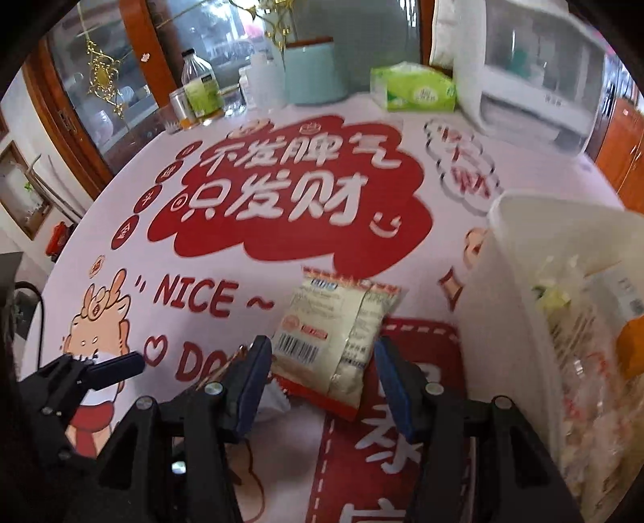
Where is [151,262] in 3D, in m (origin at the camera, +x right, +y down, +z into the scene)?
(-0.181, -0.016, 0.213)

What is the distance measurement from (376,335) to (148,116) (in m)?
1.710

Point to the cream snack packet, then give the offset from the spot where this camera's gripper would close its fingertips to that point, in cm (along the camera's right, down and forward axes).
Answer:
[338,334], offset (0.8, -0.5, 0.4)

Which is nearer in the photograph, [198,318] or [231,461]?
[231,461]

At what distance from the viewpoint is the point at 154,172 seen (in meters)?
0.337

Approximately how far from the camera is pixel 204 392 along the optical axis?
0.072 metres

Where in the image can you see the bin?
[499,250]

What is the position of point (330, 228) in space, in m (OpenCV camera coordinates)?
(0.006, -0.039, 0.197)

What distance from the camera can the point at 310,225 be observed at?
0.202m

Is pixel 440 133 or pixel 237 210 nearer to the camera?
pixel 237 210

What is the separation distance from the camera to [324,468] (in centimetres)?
10.7

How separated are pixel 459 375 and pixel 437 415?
0.077 meters

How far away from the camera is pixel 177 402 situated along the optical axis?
6.9 centimetres

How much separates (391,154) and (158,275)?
0.277 m

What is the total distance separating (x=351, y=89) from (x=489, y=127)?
0.272m

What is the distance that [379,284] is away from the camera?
16.1cm

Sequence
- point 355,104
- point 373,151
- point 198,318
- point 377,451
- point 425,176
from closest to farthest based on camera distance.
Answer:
point 377,451 < point 198,318 < point 425,176 < point 373,151 < point 355,104

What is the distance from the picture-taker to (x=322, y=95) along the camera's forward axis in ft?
1.115

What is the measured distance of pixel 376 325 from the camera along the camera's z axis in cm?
13.4
